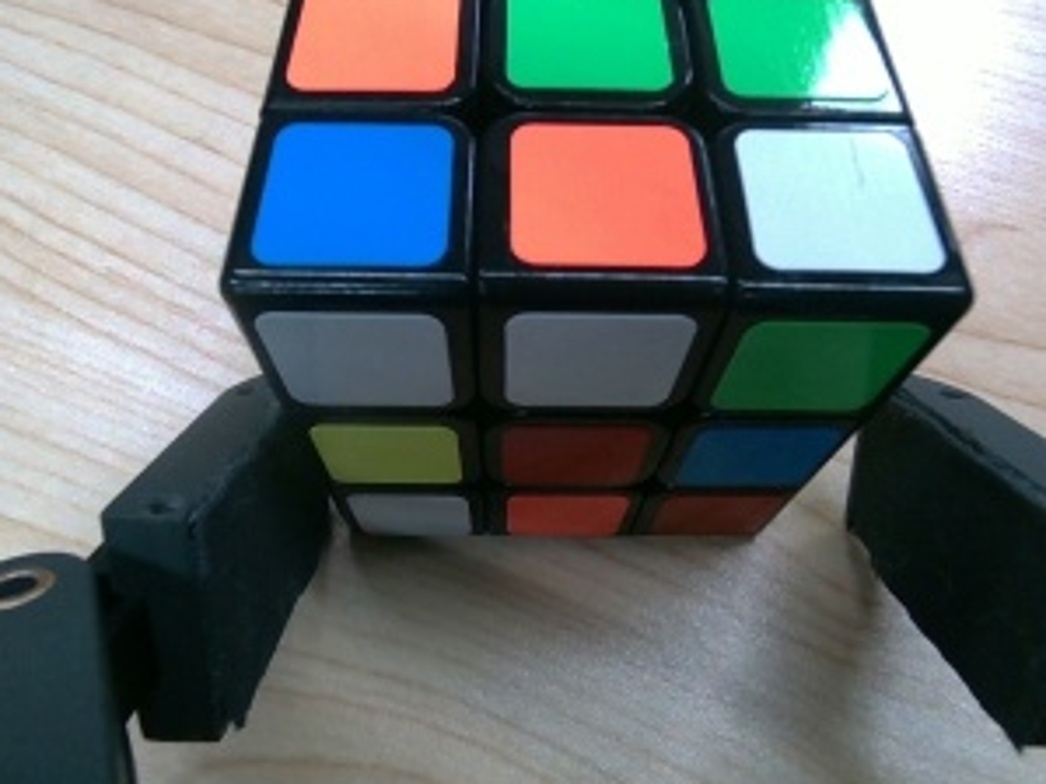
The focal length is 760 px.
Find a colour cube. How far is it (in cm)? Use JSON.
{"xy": [592, 278], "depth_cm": 5.0}
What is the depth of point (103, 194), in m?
0.134
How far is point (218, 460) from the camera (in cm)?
7.0
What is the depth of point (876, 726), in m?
0.093
